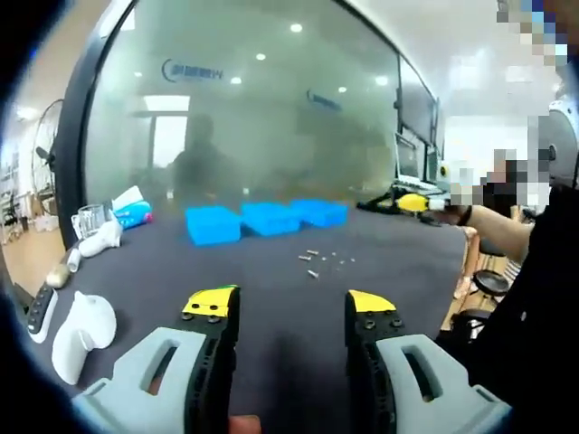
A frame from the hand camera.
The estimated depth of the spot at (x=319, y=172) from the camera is 91.0 centimeters.
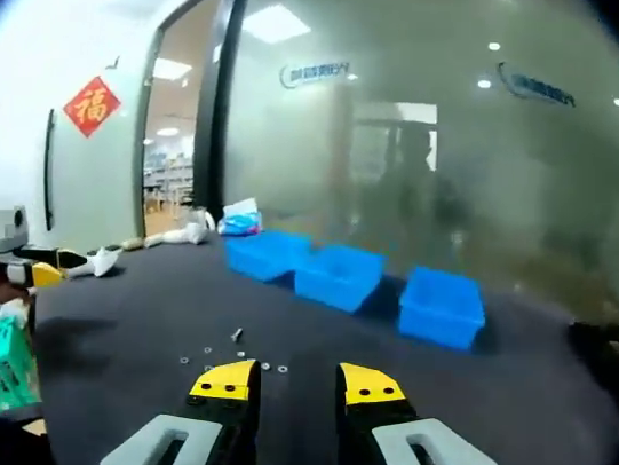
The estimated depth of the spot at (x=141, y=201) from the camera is 144.2 centimeters.
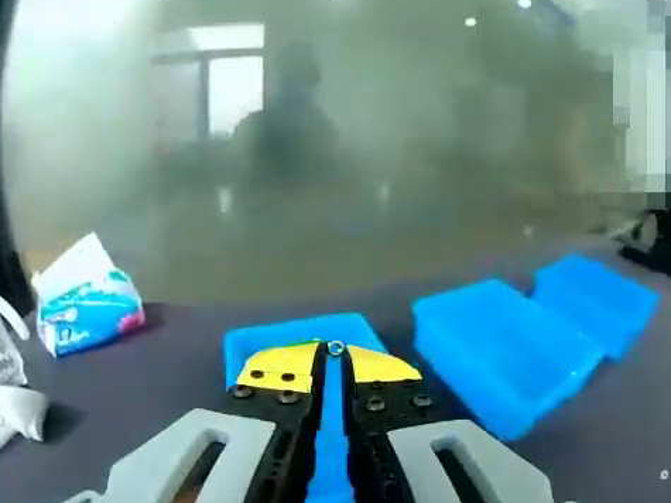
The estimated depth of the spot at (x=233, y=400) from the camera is 6.9 centimeters.
